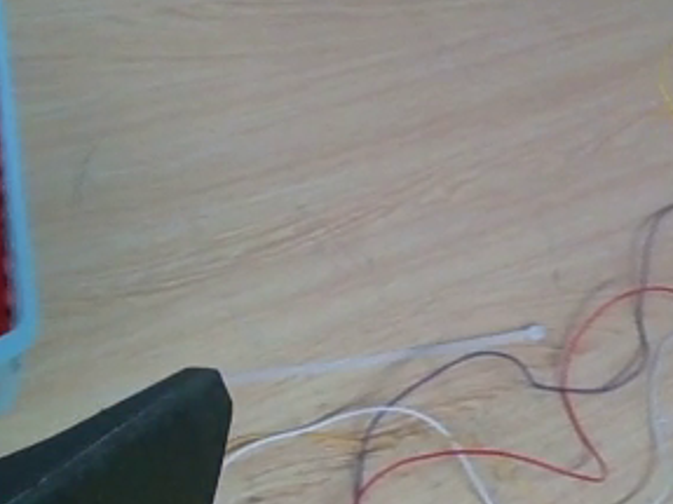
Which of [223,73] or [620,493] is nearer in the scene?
[620,493]

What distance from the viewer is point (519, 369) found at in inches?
19.86

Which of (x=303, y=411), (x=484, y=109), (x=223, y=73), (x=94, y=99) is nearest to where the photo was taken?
(x=303, y=411)

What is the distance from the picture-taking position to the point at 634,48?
691mm

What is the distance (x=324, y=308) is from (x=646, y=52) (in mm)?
367

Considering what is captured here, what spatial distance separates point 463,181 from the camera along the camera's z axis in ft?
1.87

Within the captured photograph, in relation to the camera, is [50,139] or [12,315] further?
[50,139]

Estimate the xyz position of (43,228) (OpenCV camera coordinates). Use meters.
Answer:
(-0.141, -0.011, 0.481)

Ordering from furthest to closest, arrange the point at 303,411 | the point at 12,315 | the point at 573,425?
the point at 573,425
the point at 303,411
the point at 12,315

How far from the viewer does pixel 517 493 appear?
46.2 centimetres

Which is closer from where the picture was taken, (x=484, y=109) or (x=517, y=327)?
(x=517, y=327)

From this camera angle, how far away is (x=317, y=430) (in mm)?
456

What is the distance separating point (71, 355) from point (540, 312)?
0.25 m

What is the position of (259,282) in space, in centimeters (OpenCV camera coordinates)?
(-3.9, 1.6, 49.5)

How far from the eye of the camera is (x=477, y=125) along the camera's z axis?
1.971 ft

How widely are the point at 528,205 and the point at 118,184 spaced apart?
0.24m

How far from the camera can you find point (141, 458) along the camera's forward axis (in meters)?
0.12

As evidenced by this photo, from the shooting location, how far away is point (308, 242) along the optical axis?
1.694 feet

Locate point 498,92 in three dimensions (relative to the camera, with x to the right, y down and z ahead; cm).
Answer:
(11.1, -10.9, 62.3)

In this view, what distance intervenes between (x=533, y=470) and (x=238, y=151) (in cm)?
24.2

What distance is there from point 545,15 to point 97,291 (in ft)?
1.30

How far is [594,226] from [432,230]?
11.4 centimetres

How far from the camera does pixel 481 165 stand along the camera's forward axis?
1.911ft
